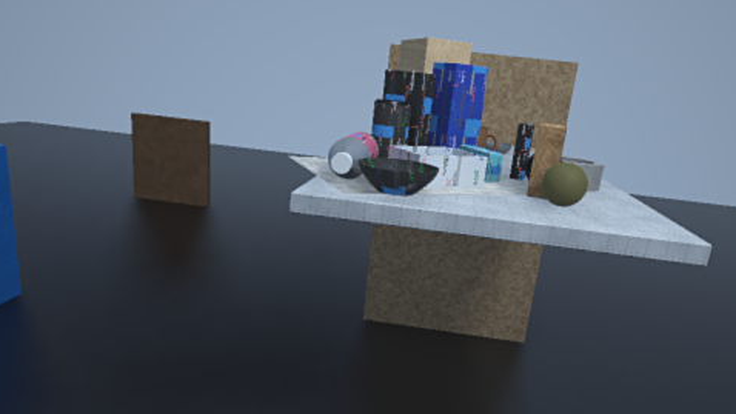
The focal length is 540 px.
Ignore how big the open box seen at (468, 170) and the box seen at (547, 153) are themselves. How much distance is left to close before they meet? ~7.5 cm
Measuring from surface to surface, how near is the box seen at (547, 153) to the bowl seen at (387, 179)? ~16.5 cm
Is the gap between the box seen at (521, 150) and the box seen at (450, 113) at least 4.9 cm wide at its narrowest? yes
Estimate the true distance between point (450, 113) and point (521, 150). ~15.4 cm
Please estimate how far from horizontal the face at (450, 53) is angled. ~90°
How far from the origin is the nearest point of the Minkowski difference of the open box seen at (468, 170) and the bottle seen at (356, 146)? ~2.1 cm
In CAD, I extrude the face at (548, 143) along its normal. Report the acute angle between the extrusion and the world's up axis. ~90°
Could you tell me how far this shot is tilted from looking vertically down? ~77°
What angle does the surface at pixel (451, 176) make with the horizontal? ~90°
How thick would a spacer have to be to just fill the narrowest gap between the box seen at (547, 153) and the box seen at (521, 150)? ~9.7 cm
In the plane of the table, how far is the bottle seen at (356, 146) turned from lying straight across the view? ~81°
